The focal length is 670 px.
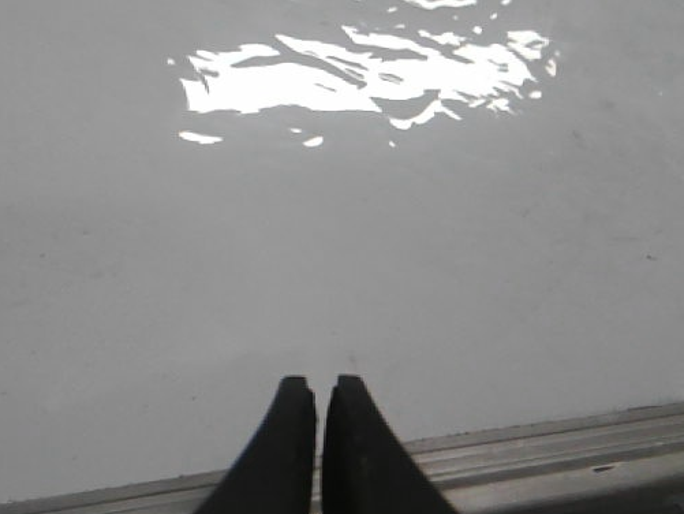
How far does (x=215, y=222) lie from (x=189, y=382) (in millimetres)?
40

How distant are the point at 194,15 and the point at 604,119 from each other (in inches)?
4.65

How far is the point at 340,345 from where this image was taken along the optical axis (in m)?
0.170

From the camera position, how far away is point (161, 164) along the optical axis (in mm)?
168

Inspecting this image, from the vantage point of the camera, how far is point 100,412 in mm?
157

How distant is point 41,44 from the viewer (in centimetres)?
16.7

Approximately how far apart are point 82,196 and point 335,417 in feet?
0.323

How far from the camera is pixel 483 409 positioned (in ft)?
0.572

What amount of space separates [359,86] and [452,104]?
2.7 centimetres

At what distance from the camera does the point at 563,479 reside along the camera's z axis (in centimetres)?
16.9

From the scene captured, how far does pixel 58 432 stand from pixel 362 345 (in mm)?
74

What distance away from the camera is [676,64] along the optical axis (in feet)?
0.662

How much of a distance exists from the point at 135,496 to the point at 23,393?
0.115 ft

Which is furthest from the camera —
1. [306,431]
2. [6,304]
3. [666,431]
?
[666,431]

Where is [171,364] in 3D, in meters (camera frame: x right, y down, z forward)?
(-0.041, 0.026, 0.162)

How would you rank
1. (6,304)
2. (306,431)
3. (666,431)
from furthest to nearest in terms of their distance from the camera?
(666,431) → (6,304) → (306,431)

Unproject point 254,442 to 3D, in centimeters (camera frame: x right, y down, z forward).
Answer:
(-1.2, 2.4, 8.9)

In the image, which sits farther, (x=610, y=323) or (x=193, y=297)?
(x=610, y=323)

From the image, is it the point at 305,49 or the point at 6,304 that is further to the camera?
the point at 305,49

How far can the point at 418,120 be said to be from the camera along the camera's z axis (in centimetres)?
18.4

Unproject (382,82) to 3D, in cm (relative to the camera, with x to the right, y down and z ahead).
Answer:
(1.1, -4.8, 18.3)

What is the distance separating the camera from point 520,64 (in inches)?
7.58
